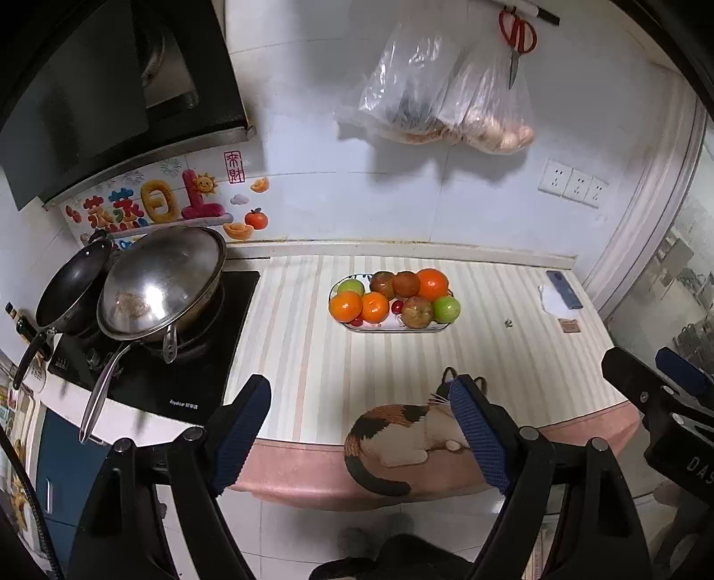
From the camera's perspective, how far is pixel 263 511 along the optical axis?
0.856 m

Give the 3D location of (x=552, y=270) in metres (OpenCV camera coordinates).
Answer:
(0.623, -0.104, 0.717)

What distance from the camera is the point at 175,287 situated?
405 millimetres

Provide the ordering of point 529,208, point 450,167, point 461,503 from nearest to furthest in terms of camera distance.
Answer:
point 450,167
point 529,208
point 461,503

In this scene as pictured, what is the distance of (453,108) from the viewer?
34.2 cm

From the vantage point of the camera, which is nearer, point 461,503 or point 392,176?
point 392,176

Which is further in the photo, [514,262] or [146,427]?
[514,262]

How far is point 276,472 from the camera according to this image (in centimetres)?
36.7

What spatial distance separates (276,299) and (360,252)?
24.9 cm

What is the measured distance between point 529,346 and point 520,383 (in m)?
0.108

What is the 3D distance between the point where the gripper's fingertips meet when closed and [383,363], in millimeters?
392

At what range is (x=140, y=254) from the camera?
15.45 inches

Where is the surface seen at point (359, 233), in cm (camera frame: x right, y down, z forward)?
(0.2, -17.5, 67.8)

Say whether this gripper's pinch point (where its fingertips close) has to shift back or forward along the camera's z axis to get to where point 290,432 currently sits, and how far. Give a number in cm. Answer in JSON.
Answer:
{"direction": "forward", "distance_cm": 28.5}

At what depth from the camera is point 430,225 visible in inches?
25.76

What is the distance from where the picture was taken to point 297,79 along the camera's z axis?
0.377 metres

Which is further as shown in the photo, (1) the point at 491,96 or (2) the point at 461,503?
(2) the point at 461,503

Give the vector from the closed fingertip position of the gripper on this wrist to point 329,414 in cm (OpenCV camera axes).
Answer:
(-5.1, 15.8, 31.1)

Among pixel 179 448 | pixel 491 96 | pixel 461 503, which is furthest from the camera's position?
pixel 461 503

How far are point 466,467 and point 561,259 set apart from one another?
71.6 cm

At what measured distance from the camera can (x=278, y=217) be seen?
63.1 cm

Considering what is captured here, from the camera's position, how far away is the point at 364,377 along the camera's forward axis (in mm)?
491

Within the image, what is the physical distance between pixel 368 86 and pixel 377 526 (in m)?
1.349

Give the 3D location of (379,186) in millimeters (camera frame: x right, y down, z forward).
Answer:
(47, -262, 574)

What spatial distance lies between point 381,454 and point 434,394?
0.148m

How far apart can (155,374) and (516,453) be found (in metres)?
0.631

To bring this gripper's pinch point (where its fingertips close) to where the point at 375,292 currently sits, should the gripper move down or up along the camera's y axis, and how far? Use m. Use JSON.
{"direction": "up", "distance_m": 0.057}
